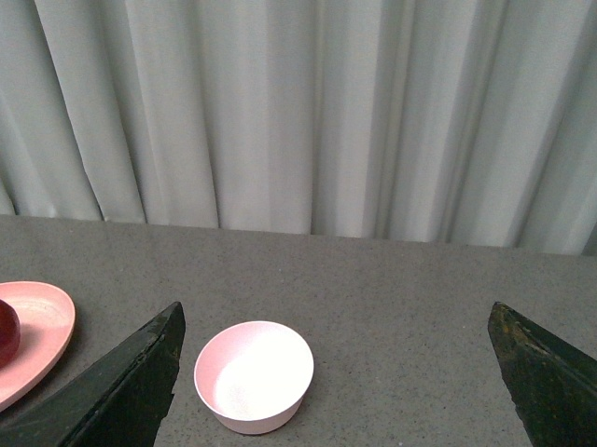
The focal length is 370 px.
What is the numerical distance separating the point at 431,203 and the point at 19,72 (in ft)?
2.288

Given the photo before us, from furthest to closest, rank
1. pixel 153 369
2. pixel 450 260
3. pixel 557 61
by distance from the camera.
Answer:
pixel 450 260 → pixel 557 61 → pixel 153 369

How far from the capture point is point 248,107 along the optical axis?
585 millimetres

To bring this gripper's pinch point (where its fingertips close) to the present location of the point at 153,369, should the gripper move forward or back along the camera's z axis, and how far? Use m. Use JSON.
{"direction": "back", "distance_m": 0.019}

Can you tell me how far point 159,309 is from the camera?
519 millimetres

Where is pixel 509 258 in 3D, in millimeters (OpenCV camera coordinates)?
(358, 52, 628)

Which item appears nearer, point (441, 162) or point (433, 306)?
point (433, 306)

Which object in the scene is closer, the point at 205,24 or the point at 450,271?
the point at 205,24

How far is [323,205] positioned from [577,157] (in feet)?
1.384

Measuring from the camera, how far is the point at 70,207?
0.713m

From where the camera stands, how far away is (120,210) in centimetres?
70.4

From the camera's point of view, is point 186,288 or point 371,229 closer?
point 186,288

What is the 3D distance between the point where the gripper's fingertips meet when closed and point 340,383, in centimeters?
35.5

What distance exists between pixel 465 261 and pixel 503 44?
34.0 cm

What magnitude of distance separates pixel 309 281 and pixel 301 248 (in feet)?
0.300

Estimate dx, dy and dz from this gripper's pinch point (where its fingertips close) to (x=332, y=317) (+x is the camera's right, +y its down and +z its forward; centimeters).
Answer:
(3.8, 10.0, 40.8)

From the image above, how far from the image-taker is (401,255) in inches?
24.99

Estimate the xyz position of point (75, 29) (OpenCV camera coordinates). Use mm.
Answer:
(-320, -285, 526)

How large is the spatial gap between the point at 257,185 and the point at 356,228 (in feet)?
0.648

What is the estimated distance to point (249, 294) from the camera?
54.6cm

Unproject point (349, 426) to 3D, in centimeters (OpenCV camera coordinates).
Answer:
(5.1, 20.2, 37.6)

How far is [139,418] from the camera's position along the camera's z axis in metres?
0.078

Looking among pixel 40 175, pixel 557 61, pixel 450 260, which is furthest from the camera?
pixel 40 175

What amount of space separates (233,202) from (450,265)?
394mm

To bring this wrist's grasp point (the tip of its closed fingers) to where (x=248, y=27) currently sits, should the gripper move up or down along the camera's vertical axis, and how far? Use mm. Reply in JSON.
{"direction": "up", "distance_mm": 306}

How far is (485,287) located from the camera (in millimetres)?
562

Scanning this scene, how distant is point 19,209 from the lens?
75.8 cm
